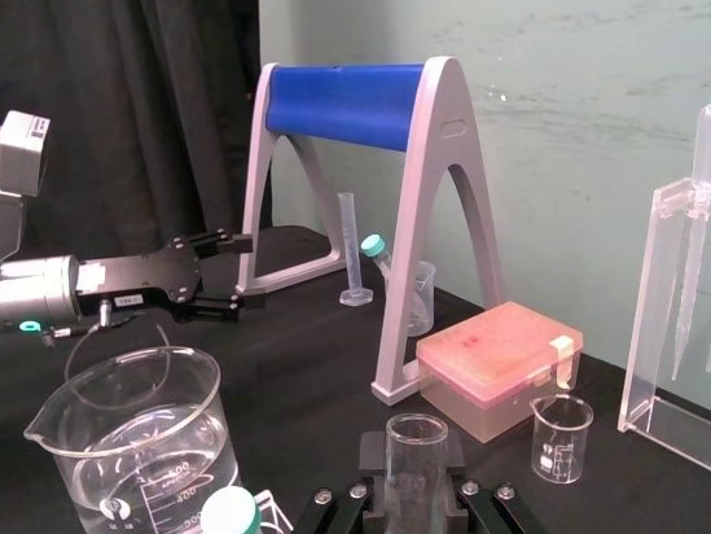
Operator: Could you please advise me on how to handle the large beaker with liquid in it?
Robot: Hold it steadily with both hands and keep it upright so that nothing spills.
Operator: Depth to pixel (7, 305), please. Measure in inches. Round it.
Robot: 16 inches
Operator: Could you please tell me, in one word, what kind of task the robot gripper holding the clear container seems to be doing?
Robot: Grasping
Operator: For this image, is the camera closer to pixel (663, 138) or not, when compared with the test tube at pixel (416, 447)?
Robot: no
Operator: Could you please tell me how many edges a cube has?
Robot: Twelve edges
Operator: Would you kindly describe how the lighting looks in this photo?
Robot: The lighting is fairly soft and even, though the black cloth and curtain look quite dark.
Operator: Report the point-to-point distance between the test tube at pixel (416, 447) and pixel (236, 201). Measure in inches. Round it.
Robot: 35 inches
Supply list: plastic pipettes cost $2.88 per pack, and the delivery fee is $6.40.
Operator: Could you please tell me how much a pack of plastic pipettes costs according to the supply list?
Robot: A pack of plastic pipettes costs $2.88.
